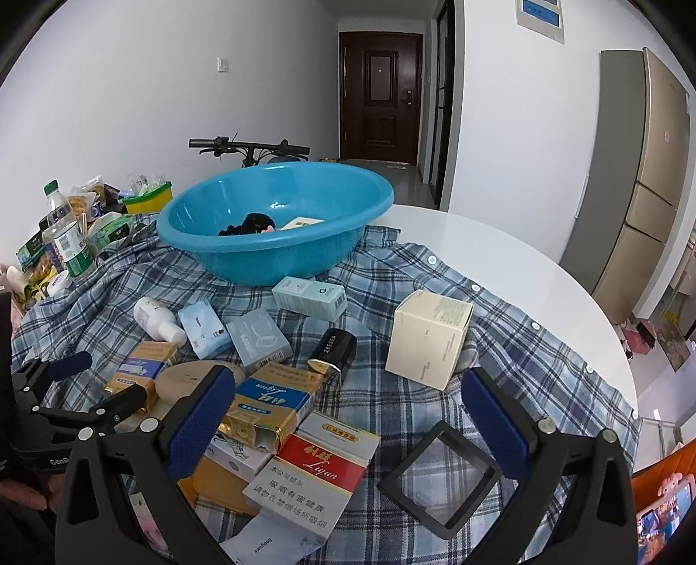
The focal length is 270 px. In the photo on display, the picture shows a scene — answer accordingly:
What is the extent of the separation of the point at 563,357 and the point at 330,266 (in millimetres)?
317

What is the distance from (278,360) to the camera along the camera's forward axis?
23.4 cm

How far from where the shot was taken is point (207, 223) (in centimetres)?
41.6

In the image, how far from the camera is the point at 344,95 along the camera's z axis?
3360mm

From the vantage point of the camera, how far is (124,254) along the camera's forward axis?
13.12 inches

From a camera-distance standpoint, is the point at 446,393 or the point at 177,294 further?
the point at 177,294

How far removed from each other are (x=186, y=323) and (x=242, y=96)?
5.265 ft

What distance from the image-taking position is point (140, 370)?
182 millimetres

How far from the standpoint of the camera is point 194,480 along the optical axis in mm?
131

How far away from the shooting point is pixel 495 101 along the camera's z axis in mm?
1062

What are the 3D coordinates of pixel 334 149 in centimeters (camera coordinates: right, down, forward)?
(-19.5, -194.3, 359.8)

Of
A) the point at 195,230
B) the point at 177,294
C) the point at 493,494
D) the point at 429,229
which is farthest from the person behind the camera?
the point at 429,229

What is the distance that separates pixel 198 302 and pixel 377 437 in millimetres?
242

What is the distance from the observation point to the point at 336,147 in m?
3.753

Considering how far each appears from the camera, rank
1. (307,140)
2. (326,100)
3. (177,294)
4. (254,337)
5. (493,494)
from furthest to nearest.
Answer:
(326,100) → (307,140) → (177,294) → (254,337) → (493,494)

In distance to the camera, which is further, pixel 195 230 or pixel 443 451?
pixel 195 230

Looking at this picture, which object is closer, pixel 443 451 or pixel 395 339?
pixel 443 451

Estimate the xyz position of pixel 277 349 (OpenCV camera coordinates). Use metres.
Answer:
(-0.063, 0.060, 0.229)

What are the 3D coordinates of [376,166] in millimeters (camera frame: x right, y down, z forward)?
(425, -1743, 3746)

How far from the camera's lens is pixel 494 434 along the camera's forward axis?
0.069m

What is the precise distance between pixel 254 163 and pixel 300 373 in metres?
0.942

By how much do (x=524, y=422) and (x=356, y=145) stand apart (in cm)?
438.4

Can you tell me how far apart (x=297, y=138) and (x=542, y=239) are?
221.4cm
